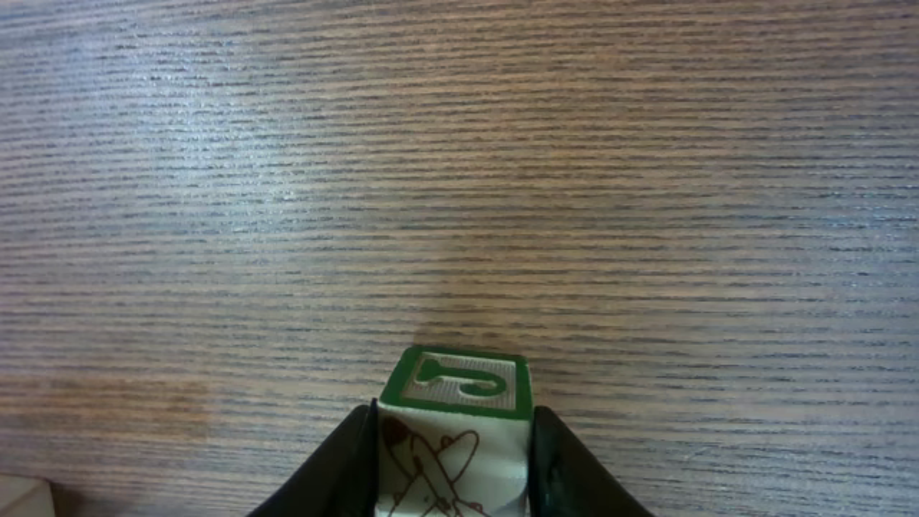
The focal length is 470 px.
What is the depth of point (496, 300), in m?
0.112
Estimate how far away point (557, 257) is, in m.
0.108
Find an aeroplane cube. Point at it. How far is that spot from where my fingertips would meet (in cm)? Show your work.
Where the fingertips would meet: at (454, 428), depth ~ 9.5 cm
Aeroplane cube: at (457, 394), depth ~ 9.2 cm
Ahead = object depth - fingertip depth = 9.2 - 9.5 = -0.3 cm
Right of the fingertips ~ 0.1 cm
Down from the fingertips ~ -0.8 cm
Straight-line distance = sqrt(ahead**2 + right**2 + down**2) = sqrt((-0.3)**2 + 0.1**2 + (-0.8)**2) = 0.9 cm
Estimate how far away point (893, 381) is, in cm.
10.4
